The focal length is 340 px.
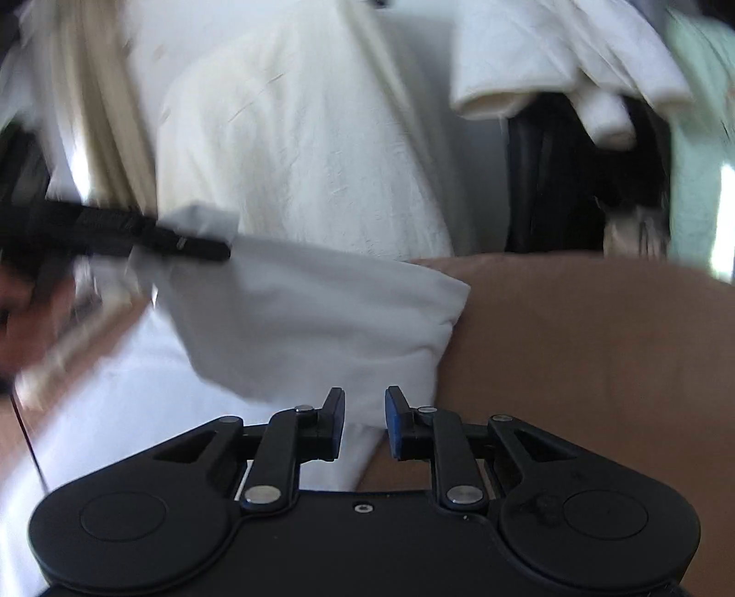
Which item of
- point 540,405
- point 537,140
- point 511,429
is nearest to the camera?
point 511,429

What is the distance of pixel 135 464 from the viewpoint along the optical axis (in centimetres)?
5.8

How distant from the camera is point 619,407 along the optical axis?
17.2cm

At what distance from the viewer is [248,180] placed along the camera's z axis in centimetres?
64.5

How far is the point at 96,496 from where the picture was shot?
4.5 cm

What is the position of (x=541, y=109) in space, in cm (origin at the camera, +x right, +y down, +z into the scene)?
(30.9, -36.7, 44.8)

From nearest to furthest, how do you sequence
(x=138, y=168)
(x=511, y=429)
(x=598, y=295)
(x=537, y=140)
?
(x=511, y=429) < (x=598, y=295) < (x=537, y=140) < (x=138, y=168)

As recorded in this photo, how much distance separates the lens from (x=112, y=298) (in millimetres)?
645

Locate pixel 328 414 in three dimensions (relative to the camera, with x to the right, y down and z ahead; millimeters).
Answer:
(-11, 29, 102)

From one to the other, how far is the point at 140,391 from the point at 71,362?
372mm

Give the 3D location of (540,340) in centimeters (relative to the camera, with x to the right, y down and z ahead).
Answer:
(14.5, 1.6, 25.2)

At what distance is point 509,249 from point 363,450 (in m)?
0.597

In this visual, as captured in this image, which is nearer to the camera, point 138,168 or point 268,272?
point 268,272

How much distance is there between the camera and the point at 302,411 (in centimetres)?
9.8

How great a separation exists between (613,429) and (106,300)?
35.02 inches

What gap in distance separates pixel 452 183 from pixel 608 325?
48.2cm

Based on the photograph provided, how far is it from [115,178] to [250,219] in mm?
774

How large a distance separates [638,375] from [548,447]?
0.188 meters

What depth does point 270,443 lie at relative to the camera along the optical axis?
3.03 inches

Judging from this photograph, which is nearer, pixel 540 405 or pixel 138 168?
pixel 540 405

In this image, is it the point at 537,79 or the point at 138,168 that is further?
the point at 138,168

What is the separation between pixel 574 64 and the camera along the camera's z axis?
1.020ft

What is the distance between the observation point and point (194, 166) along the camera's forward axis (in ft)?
2.200
